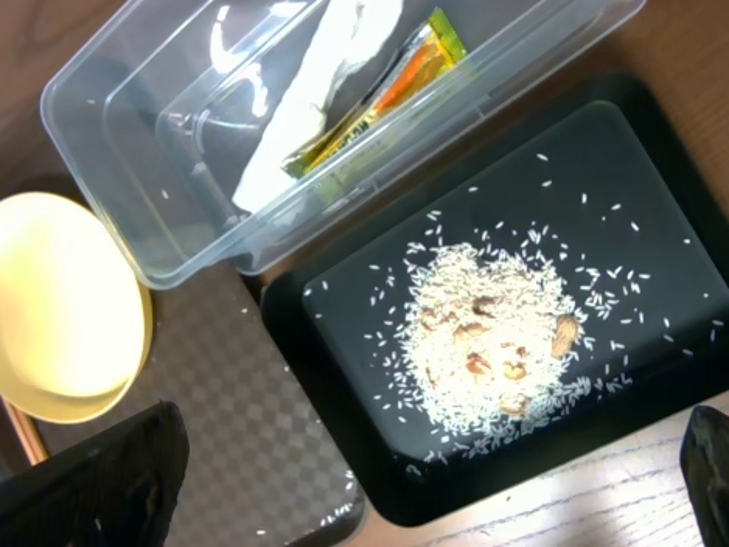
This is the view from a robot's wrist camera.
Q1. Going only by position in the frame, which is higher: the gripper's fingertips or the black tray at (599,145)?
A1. The black tray at (599,145)

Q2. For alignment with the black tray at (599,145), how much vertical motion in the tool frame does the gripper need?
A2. Up by 1.1 cm

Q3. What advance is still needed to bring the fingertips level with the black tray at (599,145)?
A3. Approximately 23.7 cm

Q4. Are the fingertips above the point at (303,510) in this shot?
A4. Yes

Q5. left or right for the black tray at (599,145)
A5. Right

